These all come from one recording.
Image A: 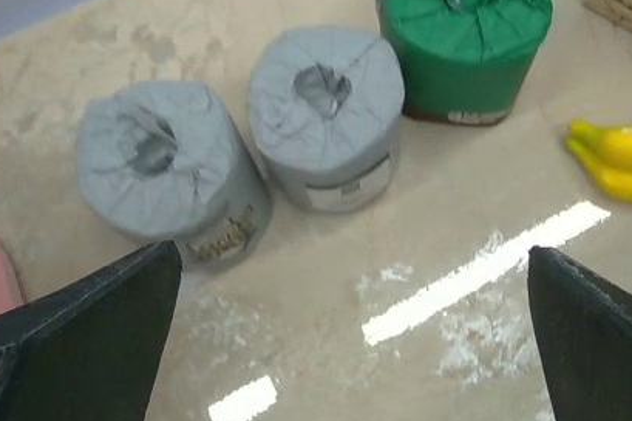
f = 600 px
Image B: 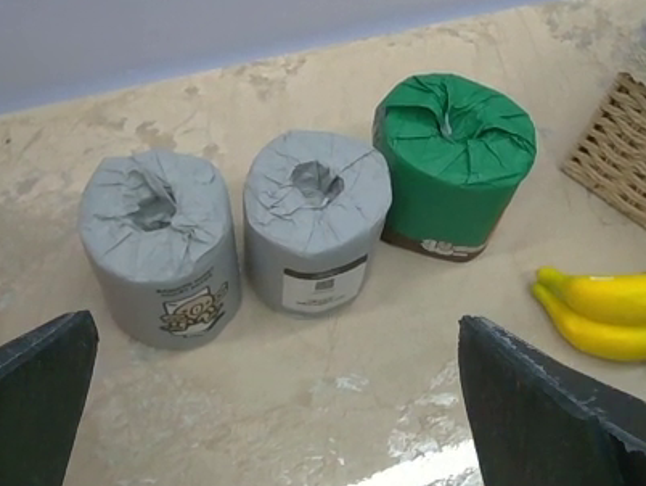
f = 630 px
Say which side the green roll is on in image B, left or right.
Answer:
right
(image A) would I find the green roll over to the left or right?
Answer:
right
